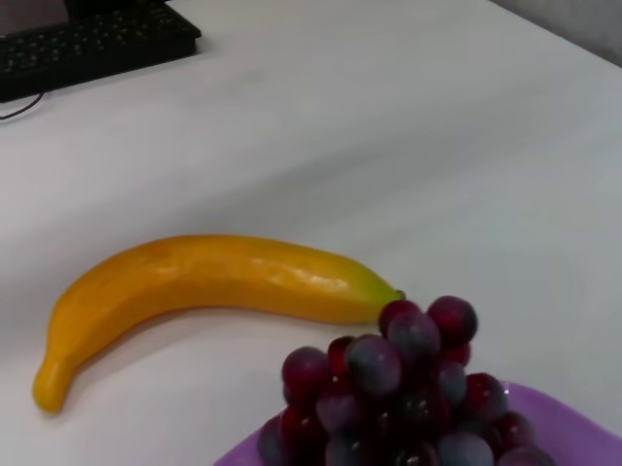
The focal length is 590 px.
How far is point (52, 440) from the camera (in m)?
0.279
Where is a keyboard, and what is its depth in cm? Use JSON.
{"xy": [92, 44], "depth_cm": 52.3}
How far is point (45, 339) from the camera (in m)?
0.320
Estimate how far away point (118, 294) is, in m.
0.306
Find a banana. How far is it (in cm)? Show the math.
Pixel: (209, 282)
Edges: (46, 343), (348, 258)
Size in pixels = sqrt((348 - 46)^2 + (343 - 258)^2) = 314 px
Real size ≈ 15.8 cm
Distance = focal length * real size / size in pixels = 590 * 15.8 / 314 = 29.7 cm
